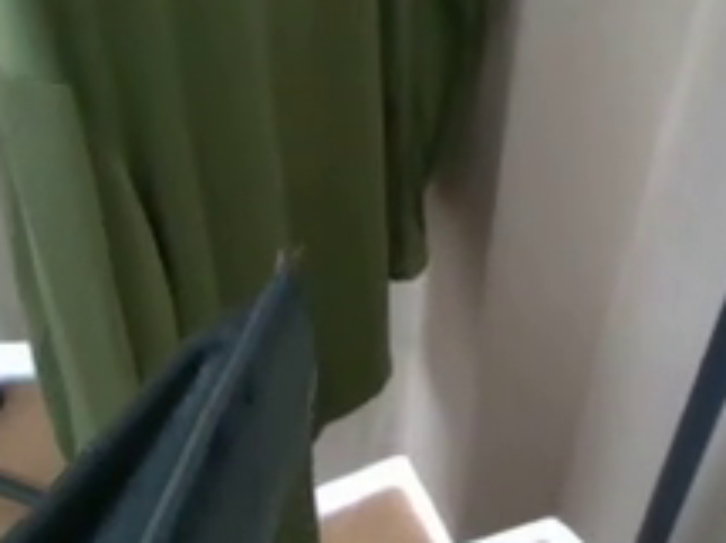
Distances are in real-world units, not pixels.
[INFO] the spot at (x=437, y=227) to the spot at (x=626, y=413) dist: 11 in.
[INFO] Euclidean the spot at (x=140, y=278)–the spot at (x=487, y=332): 21 in.
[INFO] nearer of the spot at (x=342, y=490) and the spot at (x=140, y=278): The spot at (x=140, y=278).
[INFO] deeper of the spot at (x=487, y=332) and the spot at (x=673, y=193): The spot at (x=487, y=332).
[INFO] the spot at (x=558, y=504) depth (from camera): 47 in.
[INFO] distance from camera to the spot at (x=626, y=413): 42 in.
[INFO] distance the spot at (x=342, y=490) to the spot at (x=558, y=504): 9 in.
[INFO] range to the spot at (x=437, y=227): 39 in.
